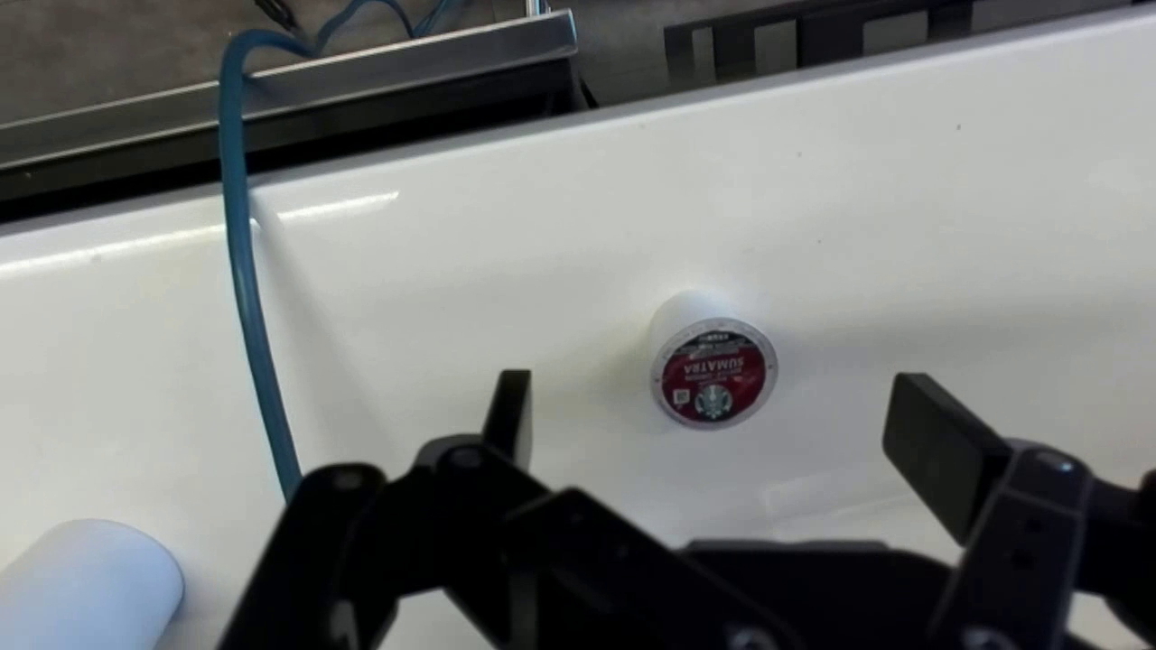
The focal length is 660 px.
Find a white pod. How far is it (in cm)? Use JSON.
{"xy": [712, 353], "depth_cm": 25.9}
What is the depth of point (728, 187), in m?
0.276
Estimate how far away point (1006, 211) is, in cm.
28.3
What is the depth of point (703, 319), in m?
0.277
